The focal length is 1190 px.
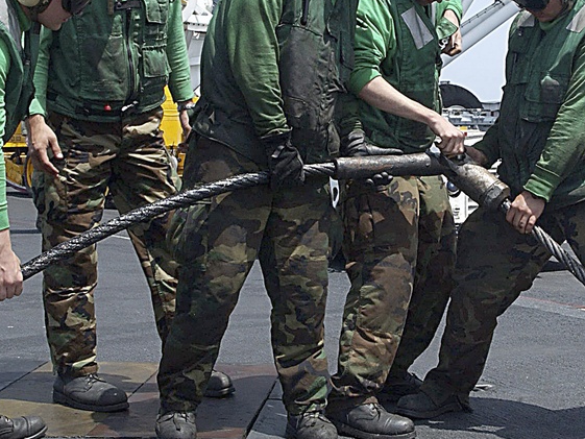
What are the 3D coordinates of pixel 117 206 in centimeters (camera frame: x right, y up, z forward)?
(-80, 6, 548)

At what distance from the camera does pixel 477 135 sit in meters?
12.1

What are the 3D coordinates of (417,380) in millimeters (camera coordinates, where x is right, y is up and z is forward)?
(577, -739, 5515)

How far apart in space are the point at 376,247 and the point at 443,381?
2.32ft

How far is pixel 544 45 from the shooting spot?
4858mm

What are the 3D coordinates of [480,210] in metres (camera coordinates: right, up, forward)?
(0.79, 0.04, 4.98)

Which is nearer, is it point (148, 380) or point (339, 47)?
point (339, 47)

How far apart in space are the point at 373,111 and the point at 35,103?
1.43 metres

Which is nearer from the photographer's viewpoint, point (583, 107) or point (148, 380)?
point (583, 107)

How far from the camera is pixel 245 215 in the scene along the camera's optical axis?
176 inches

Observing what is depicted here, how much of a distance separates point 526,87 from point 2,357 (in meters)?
3.19

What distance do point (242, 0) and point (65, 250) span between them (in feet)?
3.61

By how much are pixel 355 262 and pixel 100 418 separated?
1.23 meters

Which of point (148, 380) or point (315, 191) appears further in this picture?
point (148, 380)

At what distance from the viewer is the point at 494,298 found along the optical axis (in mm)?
5009

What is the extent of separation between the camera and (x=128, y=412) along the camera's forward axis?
5094mm

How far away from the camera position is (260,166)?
4510 mm

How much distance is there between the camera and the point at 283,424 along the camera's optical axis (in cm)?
486

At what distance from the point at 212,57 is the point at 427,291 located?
153cm

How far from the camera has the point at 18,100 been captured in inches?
162

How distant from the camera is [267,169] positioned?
4.43 m
